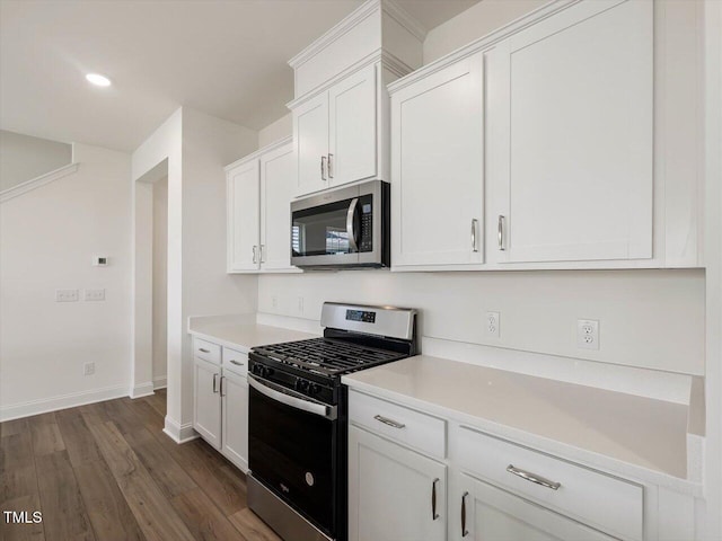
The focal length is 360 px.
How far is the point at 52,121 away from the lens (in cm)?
319

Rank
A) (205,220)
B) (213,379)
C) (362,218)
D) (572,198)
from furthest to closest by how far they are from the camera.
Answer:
(205,220) → (213,379) → (362,218) → (572,198)

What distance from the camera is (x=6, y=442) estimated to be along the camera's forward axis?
2916 millimetres

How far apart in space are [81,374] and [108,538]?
2.55 meters

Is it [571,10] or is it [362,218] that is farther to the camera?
[362,218]

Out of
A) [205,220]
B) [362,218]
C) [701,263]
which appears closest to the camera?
[701,263]

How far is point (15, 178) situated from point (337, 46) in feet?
12.0

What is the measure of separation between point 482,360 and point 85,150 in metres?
4.38

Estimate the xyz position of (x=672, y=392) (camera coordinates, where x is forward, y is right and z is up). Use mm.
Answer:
(1239, 1074, -422)

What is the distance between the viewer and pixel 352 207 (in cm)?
186

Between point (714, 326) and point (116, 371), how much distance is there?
488 cm

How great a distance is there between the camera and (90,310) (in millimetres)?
3844

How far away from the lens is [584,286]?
1438 millimetres

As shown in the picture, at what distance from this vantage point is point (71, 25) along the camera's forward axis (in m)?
2.00

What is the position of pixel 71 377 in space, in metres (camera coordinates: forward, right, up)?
(3.73, -3.00, -1.11)

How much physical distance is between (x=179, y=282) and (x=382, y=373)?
2.10 metres

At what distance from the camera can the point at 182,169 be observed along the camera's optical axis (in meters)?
2.94

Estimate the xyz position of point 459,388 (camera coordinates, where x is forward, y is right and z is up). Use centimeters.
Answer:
(141, 39, -46)

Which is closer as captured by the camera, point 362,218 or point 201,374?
point 362,218

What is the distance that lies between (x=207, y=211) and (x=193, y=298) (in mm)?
745

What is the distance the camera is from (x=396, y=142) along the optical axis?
177cm

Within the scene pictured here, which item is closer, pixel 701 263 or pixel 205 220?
pixel 701 263

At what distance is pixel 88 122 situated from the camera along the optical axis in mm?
3236
